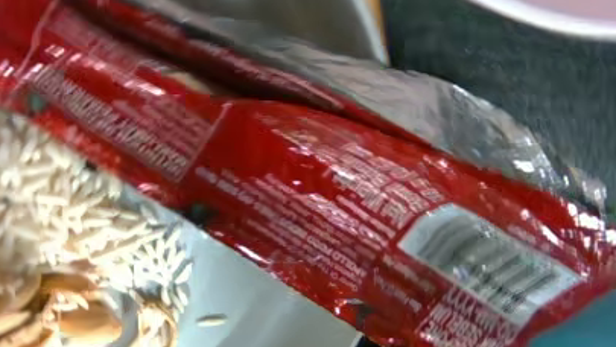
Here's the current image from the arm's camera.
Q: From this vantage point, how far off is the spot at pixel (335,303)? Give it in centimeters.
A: That's 10 centimeters.
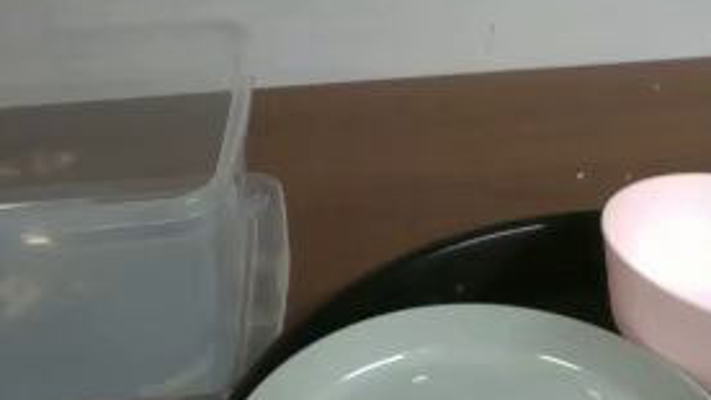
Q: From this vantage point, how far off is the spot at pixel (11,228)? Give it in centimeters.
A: That's 28 centimeters.
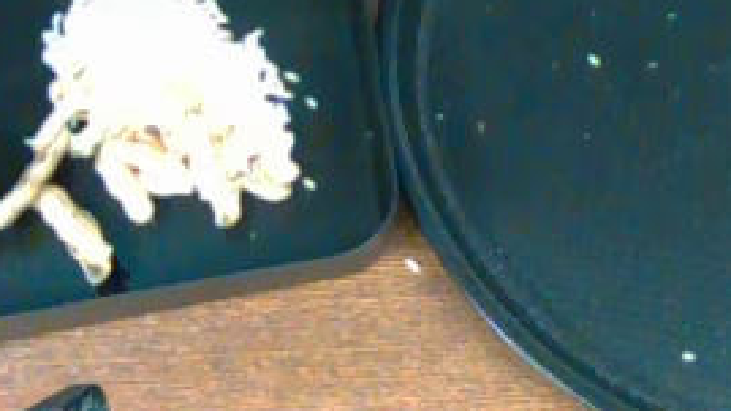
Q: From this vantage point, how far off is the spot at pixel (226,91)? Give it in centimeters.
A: That's 39 centimeters.
